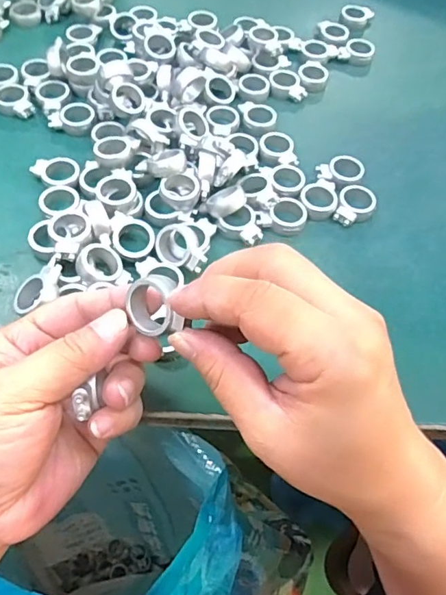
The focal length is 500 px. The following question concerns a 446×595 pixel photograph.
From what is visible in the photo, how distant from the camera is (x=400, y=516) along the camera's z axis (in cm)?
19.0

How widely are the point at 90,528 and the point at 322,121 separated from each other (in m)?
0.625

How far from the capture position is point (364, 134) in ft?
1.294

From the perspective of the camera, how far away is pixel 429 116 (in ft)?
1.353

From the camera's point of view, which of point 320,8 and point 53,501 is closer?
point 53,501

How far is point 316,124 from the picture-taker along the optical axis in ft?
1.301

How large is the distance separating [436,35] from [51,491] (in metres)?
0.507

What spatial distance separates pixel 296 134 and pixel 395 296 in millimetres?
152

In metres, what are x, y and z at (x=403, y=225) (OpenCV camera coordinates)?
(0.124, -0.049, 0.346)

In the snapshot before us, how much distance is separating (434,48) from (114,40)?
0.960 feet

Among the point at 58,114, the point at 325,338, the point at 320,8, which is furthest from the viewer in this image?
the point at 320,8

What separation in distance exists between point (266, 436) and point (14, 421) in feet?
0.309

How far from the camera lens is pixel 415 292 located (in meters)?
0.318

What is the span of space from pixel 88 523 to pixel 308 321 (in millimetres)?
663

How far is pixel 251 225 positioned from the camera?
1.080 feet

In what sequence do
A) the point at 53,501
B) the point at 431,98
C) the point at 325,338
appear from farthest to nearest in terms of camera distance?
1. the point at 431,98
2. the point at 53,501
3. the point at 325,338

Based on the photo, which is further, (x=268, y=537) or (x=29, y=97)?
(x=268, y=537)

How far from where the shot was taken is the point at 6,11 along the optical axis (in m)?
0.440

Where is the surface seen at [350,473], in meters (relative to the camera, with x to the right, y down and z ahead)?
(0.046, 0.064, 0.182)

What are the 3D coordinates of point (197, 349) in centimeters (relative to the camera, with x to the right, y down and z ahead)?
(-1.0, 2.1, 19.9)

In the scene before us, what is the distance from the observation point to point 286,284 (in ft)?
0.615

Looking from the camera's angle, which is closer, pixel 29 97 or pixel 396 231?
pixel 396 231

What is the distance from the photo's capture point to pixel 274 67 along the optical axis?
1.389ft
